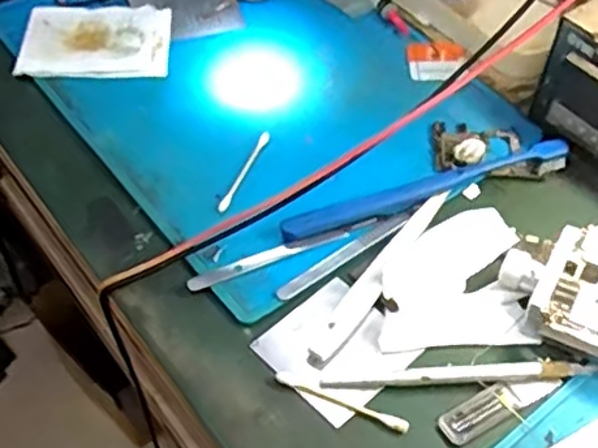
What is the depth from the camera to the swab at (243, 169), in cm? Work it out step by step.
Opposite edges: (269, 132), (219, 213)
Physical span across the line of sight ≈ 6.1 cm
Span in the image = sqrt((269 - 219)^2 + (213 - 132)^2) = 95 px
Focal length ≈ 730 px
Distance from the camera = focal length * physical span / span in the image = 730 * 6.1 / 95 = 46.9 cm
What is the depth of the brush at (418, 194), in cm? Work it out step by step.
Opposite edges: (282, 236), (567, 145)
Physical span across the line of sight ≈ 18.2 cm
Span in the image = sqrt((567 - 282)^2 + (236 - 145)^2) = 299 px
Distance from the camera = focal length * physical span / span in the image = 730 * 18.2 / 299 = 44.4 cm
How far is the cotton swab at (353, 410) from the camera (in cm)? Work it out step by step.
Opposite edges: (274, 376), (408, 430)
Physical span across the line of sight ≈ 7.4 cm
Span in the image = sqrt((408 - 274)^2 + (430 - 376)^2) = 144 px
Distance from the camera = focal length * physical span / span in the image = 730 * 7.4 / 144 = 37.5 cm
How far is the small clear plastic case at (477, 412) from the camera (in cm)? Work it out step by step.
Opposite edges: (442, 437), (512, 395)
Physical span across the line of sight ≈ 4.2 cm
Span in the image = sqrt((512 - 442)^2 + (437 - 395)^2) = 82 px
Distance from the camera = focal length * physical span / span in the image = 730 * 4.2 / 82 = 37.4 cm
